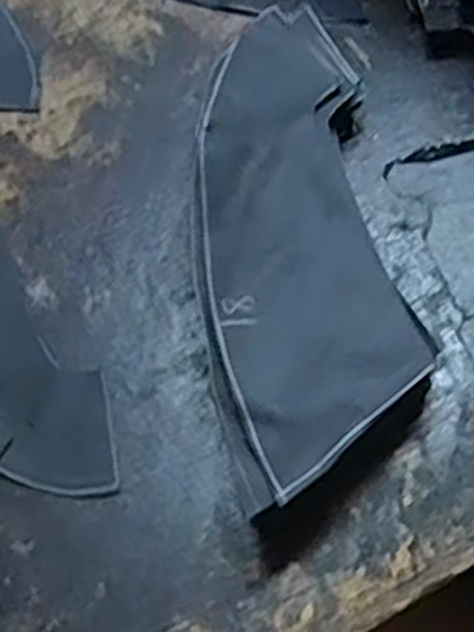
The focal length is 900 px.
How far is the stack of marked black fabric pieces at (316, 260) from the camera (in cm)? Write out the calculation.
Opposite edges: (235, 40), (348, 448)
Actual size ~ 16.8 cm
Size in the image = sqrt((348 - 235)**2 + (448 - 40)**2) = 423 px
Depth = focal length * actual size / size in the image = 900 * 16.8 / 423 = 35.7 cm
